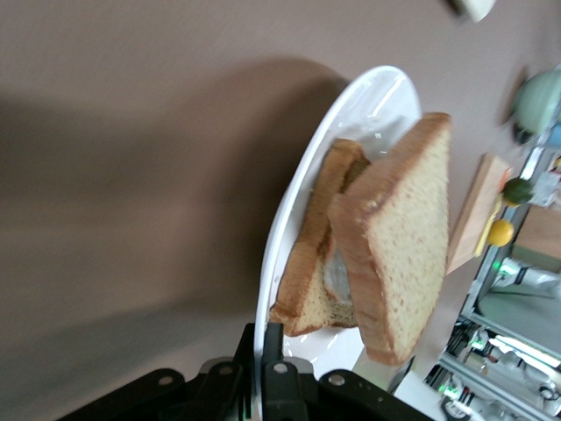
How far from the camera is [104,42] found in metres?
0.105

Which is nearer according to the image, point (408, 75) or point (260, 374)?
point (260, 374)

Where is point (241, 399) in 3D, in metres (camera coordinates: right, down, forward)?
(-0.014, 0.064, 0.116)

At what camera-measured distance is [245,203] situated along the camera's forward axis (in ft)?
0.580

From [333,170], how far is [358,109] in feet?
0.123

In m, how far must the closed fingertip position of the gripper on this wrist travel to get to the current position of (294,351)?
0.054

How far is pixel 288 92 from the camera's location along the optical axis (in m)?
0.173

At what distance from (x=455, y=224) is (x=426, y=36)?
16.94 inches

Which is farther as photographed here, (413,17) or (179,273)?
(413,17)

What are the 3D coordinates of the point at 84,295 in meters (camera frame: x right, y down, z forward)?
(-0.076, 0.031, 0.128)

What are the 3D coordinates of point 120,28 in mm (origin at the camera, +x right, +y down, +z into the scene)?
(-52, -59, 107)

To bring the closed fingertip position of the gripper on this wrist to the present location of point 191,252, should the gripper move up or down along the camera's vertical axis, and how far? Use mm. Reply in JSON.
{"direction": "up", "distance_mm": 44}

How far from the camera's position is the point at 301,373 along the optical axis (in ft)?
0.401

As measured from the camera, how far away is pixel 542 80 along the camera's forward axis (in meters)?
0.602

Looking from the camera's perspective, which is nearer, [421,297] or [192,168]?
[192,168]

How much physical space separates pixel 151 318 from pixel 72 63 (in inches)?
4.27

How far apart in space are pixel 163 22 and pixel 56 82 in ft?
0.134

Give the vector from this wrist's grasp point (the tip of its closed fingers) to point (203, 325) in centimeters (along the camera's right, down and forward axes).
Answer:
(-3.3, -0.2, 2.0)

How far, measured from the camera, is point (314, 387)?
0.372 feet

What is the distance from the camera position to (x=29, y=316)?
0.380 feet

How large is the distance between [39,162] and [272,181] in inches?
4.26

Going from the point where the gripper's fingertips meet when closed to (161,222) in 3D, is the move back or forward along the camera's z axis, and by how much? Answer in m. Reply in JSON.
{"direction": "back", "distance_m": 0.021}

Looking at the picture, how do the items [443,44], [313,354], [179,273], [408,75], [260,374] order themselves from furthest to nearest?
[443,44] → [408,75] → [313,354] → [179,273] → [260,374]

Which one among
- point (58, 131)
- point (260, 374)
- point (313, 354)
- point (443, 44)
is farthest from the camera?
point (443, 44)

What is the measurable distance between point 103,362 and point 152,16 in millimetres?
138

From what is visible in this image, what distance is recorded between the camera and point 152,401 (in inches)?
3.95

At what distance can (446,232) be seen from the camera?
23.1 cm
